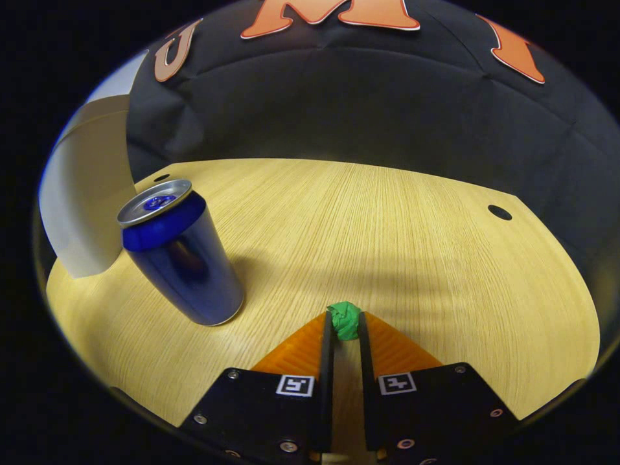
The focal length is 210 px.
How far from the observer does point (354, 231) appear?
226mm

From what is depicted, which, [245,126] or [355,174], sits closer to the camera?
[355,174]

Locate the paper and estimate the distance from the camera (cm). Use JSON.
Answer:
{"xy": [345, 320], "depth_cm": 12.3}

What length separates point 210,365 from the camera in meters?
0.108

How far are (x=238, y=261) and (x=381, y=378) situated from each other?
6.78 inches

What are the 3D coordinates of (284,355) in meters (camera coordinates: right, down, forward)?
(-0.015, 0.068, 0.086)

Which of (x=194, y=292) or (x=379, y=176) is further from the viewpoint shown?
(x=379, y=176)

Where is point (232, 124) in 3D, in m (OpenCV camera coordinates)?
(-0.198, -0.294, 0.417)

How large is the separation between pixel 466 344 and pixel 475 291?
2.47 inches

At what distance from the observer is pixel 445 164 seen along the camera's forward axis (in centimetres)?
34.4

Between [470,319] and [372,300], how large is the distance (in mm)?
89

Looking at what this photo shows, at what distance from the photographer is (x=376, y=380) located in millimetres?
59

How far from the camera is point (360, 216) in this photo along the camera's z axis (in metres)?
0.251

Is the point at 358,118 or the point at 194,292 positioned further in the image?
the point at 358,118

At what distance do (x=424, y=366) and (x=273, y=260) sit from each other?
0.160 meters

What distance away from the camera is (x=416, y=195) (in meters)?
0.297

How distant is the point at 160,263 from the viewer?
0.272 feet

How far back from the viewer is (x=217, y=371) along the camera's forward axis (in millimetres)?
105
